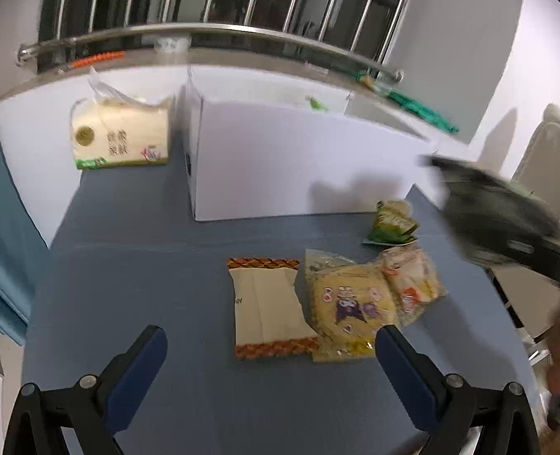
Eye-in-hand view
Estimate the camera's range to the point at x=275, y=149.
20.9 centimetres
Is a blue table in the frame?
Yes
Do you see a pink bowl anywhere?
No
